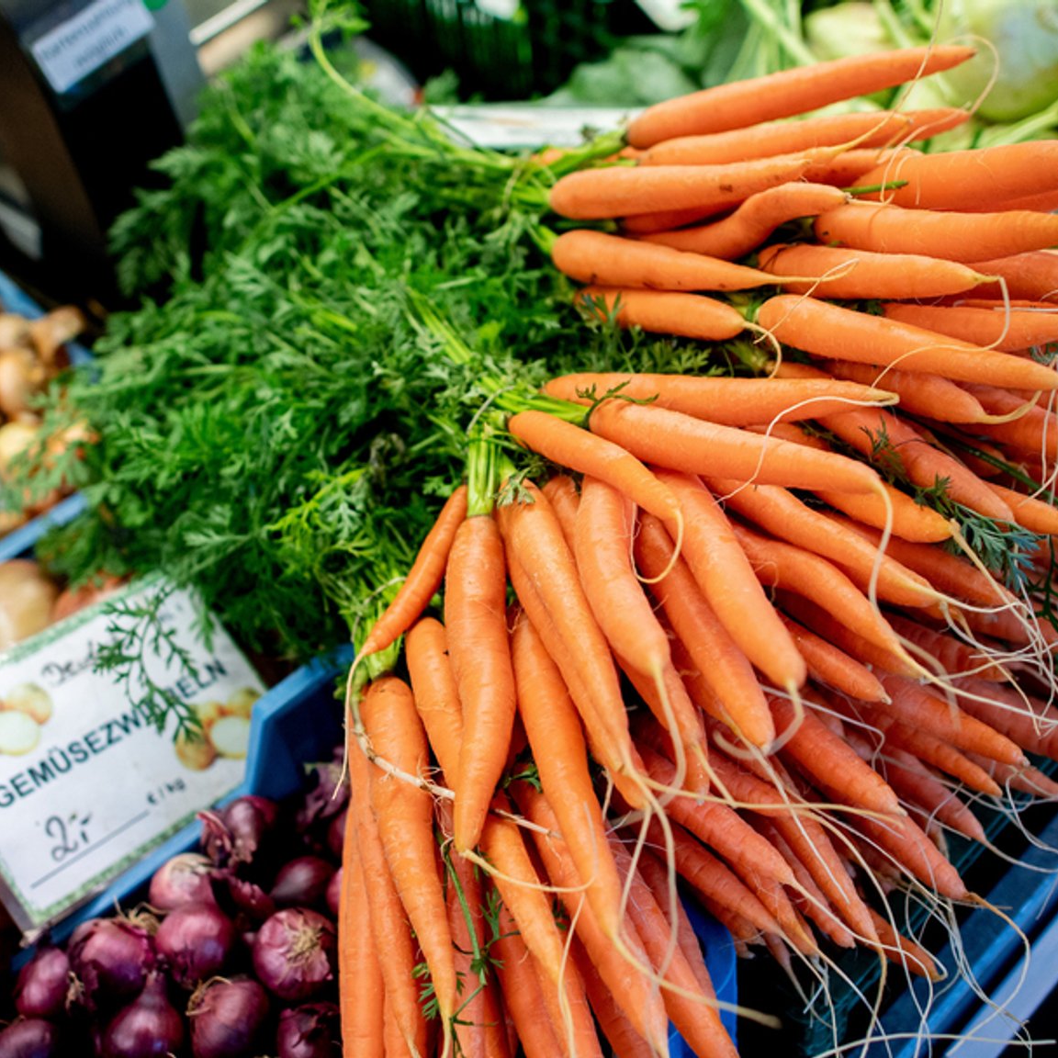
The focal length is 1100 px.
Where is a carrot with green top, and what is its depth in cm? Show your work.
Location: (408, 823)
Endpoints: (381, 676), (445, 1023)
Size in the image = √((445 − 381)² + (1023 − 676)²) = 353 px
Physical size ≈ 13.8 cm
Distance = focal length × physical size ÷ size in the image = 1100 × 13.8 ÷ 353 = 43.0 cm
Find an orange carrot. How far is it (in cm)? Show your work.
Location: (724, 396)
Endpoints: (543, 388), (893, 399)
Size in the image = √((893 − 543)² + (399 − 388)²) = 350 px
Physical size ≈ 14.7 cm
Distance = focal length × physical size ÷ size in the image = 1100 × 14.7 ÷ 350 = 46.2 cm
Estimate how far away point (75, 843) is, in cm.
54.6
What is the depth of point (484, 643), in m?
0.446
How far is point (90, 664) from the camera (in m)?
0.573
